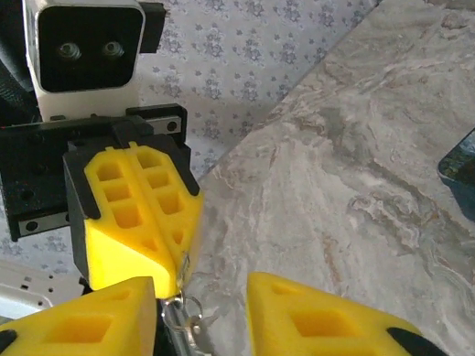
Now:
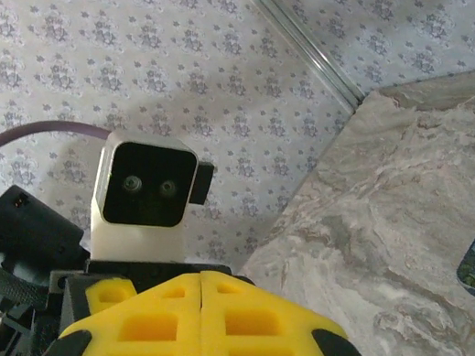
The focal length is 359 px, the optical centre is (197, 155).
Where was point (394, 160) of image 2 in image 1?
[406, 59]
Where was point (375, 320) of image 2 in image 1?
[350, 202]
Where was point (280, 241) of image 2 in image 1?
[275, 126]
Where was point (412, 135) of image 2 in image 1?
[432, 35]
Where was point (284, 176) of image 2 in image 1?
[289, 64]
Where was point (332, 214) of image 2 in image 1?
[331, 106]
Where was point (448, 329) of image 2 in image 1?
[413, 214]
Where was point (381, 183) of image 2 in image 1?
[387, 81]
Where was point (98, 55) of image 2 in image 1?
out of view
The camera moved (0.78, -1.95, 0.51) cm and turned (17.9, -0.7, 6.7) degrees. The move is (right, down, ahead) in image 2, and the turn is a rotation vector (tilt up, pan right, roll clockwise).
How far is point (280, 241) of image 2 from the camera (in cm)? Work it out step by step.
Match in image 1: (275, 126)
Lens distortion: small
Without the rotation = (275, 126) rotated by (-17.9, 0.7, -6.7) degrees = (284, 230)
Disparity in y = 230 - 241 = -11 px
Pixels from centre = 230 - 155 = 75 px
Depth = (focal length * move down - pixels from centre * move ahead) / disparity = (359 * (-1.95) - 75 * 0.51) / (-11) = (-700.05 - 38.25) / (-11) = -738.3 / (-11) = 67.1 cm
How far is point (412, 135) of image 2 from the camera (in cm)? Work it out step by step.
Match in image 1: (432, 35)
Lens distortion: small
Without the rotation = (432, 35) rotated by (-17.9, 0.7, -6.7) degrees = (415, 126)
Disparity in y = 126 - 135 = -9 px, too small to triangulate
Depth by eye ~ 58.5 cm
